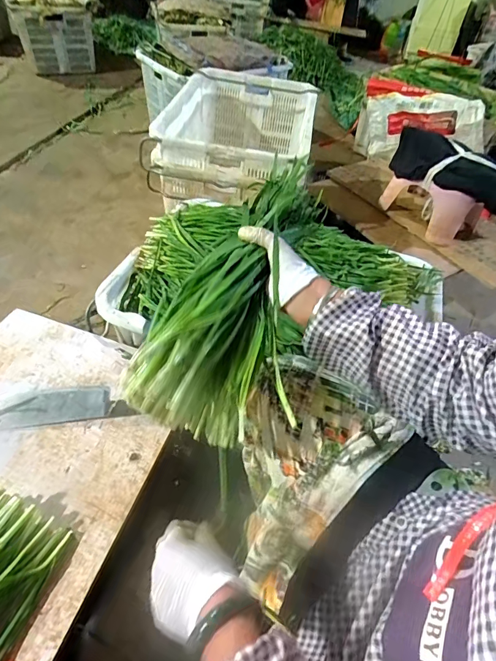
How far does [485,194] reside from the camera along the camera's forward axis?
1221 millimetres

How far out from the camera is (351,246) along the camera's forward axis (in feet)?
2.831

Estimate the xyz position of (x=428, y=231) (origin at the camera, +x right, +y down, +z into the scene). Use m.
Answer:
(0.628, -0.345, 1.374)

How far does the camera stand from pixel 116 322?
0.756 m

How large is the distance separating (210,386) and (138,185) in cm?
158.6

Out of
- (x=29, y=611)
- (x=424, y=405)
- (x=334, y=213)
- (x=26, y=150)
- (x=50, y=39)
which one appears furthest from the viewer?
(x=50, y=39)

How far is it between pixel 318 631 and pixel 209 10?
2.706 m

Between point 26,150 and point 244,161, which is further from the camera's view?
point 26,150

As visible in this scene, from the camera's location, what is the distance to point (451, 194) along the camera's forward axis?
120.0 centimetres

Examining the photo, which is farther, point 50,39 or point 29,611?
point 50,39

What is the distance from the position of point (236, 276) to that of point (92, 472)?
1.264 feet

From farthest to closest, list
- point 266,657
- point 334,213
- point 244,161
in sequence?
1. point 334,213
2. point 244,161
3. point 266,657

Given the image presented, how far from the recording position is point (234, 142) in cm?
171.7

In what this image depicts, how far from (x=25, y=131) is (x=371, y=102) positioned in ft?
5.569

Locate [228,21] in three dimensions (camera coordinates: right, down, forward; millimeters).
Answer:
(-105, -1676, 2140)

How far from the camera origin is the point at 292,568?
559 millimetres

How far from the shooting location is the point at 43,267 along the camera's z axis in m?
1.354

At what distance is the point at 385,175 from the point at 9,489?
1.600m

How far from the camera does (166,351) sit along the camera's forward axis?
407mm

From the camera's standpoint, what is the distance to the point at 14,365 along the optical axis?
726mm

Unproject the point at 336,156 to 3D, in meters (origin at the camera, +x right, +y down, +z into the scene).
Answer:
(0.491, -0.963, 2.187)

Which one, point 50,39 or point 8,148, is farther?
point 50,39

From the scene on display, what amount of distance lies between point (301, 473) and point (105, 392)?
14.52 inches
